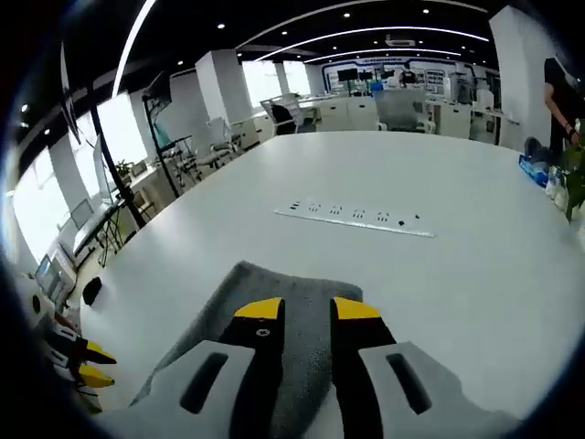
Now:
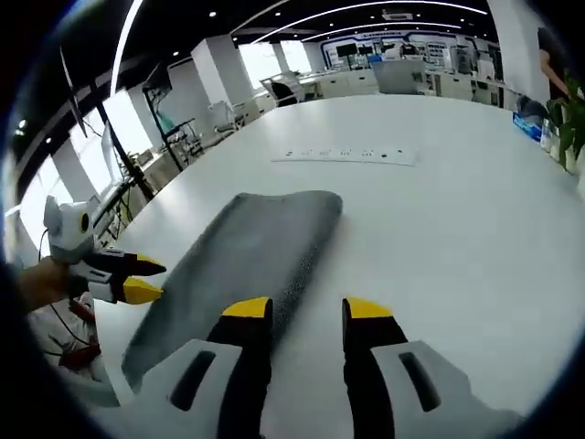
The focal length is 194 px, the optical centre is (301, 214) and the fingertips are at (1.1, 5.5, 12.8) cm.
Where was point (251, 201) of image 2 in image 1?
[256, 277]
